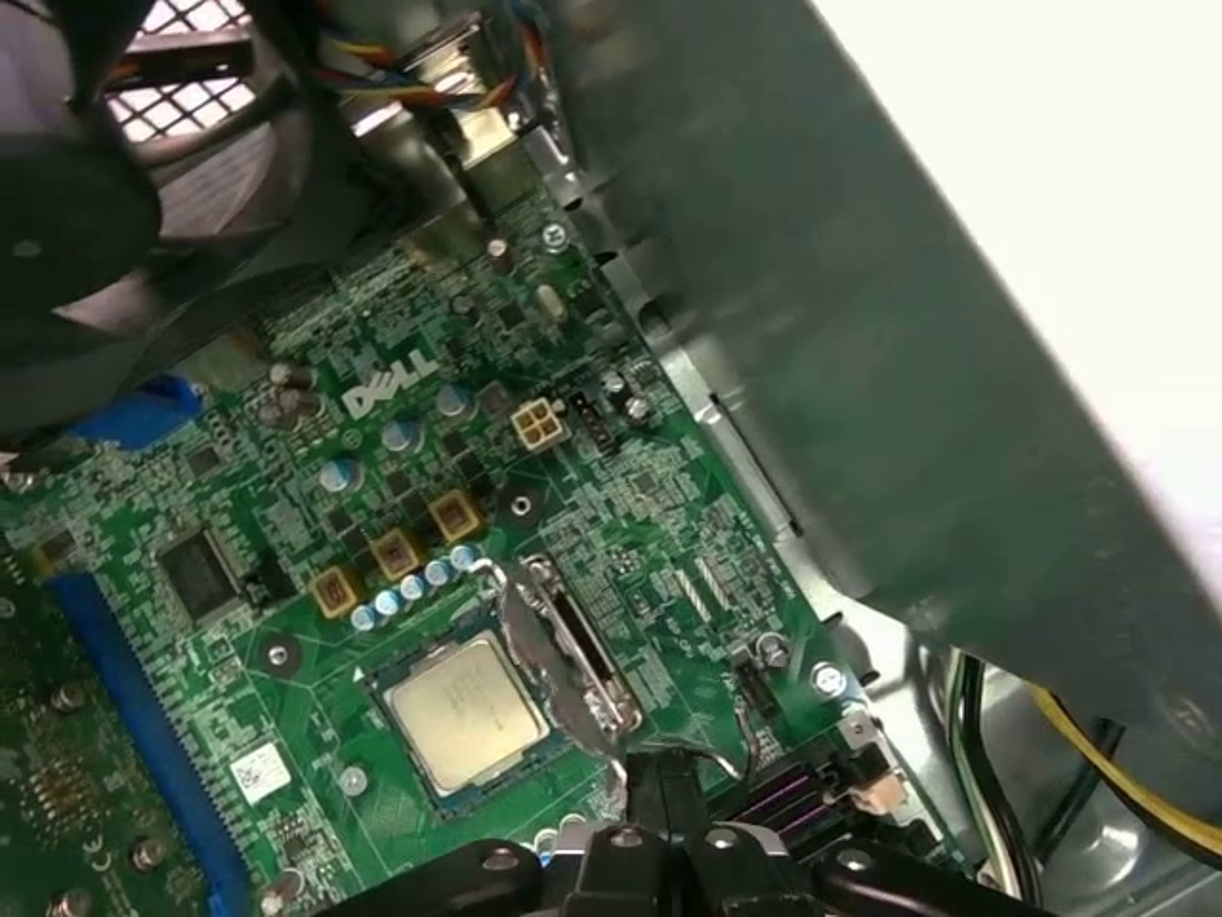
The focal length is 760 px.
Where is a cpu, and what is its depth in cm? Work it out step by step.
Position in the image: (464, 711)
Endpoints: (430, 658), (499, 768)
Size in pixels = √((499 − 430)² + (768 − 658)²) = 130 px
Real size ≈ 3.2 cm
Distance = focal length × real size / size in pixels = 760 × 3.2 / 130 = 18.7 cm
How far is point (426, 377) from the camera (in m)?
0.197
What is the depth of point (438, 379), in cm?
19.7
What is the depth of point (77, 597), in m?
0.191
